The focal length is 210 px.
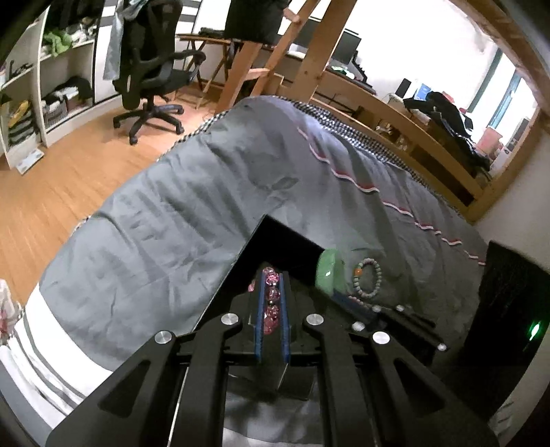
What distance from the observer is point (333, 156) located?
49.4 cm

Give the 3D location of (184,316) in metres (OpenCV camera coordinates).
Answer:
(-0.095, 0.093, 0.198)

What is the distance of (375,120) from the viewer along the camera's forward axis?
62.70 inches

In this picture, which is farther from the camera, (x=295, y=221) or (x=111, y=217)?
(x=295, y=221)

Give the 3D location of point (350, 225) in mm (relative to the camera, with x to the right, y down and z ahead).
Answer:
(146, -8, 382)

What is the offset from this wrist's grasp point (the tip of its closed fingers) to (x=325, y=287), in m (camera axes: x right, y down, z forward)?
(0.040, 0.010, 0.026)

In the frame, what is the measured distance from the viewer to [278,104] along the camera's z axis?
1.362 ft

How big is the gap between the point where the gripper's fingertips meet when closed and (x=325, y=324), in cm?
6.0

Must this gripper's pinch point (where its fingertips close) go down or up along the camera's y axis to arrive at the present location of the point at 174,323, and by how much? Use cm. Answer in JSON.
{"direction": "down", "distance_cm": 6.3}

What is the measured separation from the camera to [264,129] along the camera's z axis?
0.307m

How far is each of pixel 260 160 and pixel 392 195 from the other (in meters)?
0.388

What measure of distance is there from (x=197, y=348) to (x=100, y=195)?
47.41 inches

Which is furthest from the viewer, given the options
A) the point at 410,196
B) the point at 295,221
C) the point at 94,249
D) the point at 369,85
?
the point at 369,85

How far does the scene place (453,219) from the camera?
0.533m

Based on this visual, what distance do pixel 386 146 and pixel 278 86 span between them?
542mm

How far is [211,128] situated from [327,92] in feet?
6.260

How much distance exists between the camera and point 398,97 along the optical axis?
4.408 ft

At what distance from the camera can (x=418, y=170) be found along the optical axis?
2.594 ft

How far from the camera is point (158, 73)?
860 millimetres

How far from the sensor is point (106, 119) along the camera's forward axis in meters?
1.202

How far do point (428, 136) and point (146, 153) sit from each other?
1554 mm

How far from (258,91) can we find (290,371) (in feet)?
3.125

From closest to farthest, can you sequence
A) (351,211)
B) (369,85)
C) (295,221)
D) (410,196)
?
(295,221) → (351,211) → (410,196) → (369,85)

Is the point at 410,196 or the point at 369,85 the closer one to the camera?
the point at 410,196

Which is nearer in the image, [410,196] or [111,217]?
[111,217]

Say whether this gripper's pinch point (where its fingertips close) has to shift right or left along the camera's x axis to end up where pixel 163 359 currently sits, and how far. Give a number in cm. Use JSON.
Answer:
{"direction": "left", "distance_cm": 3.5}

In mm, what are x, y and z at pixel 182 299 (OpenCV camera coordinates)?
(-98, 76, 205)
